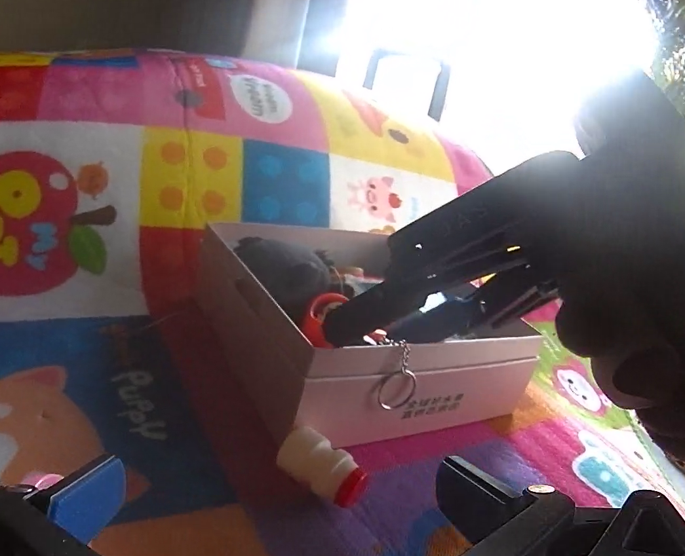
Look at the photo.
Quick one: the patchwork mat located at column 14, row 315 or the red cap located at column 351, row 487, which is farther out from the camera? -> the patchwork mat
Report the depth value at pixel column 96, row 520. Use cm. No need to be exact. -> 10 cm
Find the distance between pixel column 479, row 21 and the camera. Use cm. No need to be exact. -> 237 cm
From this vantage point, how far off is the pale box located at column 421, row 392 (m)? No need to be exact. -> 0.28 m
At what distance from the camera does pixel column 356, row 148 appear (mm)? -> 553 mm
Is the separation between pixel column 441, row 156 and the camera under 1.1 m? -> yes
